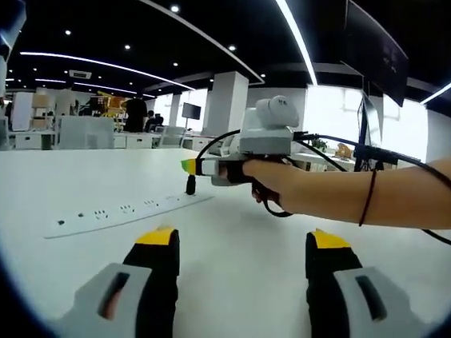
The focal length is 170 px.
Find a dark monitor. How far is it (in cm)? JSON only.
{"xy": [191, 112], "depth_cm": 394.3}
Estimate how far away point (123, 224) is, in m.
0.15
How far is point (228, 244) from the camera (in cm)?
16.6
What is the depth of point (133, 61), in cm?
371.6
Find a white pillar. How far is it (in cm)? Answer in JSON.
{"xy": [229, 94], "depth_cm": 409.2}
